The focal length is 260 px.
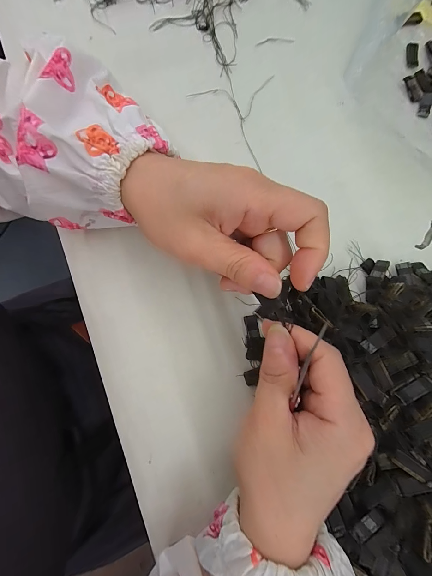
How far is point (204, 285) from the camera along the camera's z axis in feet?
0.68

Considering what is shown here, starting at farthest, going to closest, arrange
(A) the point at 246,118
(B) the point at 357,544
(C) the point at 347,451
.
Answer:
(A) the point at 246,118
(B) the point at 357,544
(C) the point at 347,451

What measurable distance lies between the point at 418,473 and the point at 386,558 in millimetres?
61

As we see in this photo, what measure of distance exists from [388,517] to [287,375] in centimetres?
13.4

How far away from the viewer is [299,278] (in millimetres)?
132

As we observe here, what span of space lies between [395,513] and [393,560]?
0.03m

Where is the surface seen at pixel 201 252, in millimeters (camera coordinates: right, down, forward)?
(-8, -18, 134)

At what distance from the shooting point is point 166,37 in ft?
0.81

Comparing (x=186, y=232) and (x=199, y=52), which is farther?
(x=199, y=52)

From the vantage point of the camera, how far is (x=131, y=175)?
0.454ft

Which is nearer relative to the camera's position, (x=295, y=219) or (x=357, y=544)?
(x=295, y=219)

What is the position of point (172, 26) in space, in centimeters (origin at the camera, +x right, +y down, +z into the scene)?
(-4.2, -25.3, 24.9)

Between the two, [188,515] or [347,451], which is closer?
[347,451]

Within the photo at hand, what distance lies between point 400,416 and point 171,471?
16.7cm

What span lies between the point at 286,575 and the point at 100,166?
0.705ft

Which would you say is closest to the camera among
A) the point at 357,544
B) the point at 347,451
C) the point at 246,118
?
the point at 347,451

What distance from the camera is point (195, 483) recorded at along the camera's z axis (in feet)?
0.61

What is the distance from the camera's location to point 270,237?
0.14 m

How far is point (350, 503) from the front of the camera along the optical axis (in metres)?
0.18

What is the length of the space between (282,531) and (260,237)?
142 millimetres

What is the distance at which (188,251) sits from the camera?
0.14 m

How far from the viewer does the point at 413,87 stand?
0.24 metres

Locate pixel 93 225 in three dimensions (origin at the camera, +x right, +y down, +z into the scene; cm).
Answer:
(-9.1, -4.6, 19.3)
